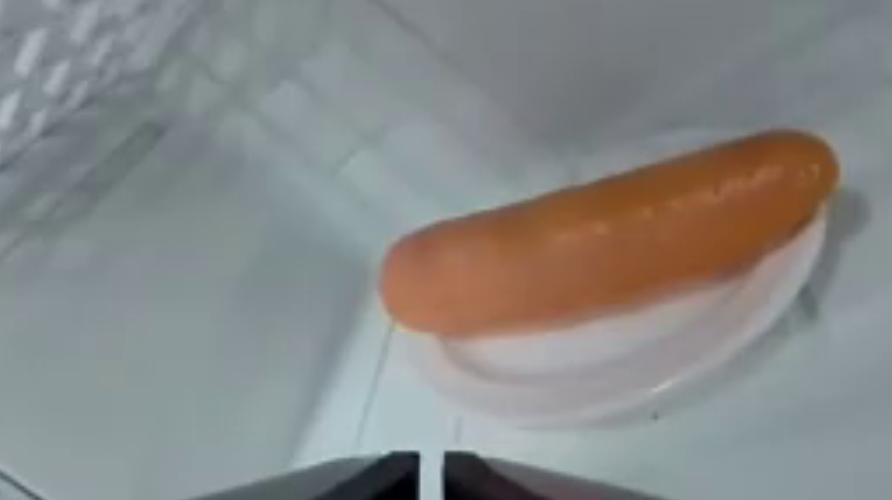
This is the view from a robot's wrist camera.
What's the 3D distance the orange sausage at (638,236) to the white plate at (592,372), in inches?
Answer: 1.8 in
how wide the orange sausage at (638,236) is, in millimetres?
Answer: 41 mm
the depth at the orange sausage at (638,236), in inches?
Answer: 6.2 in
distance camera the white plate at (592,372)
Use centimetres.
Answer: 15.6 cm
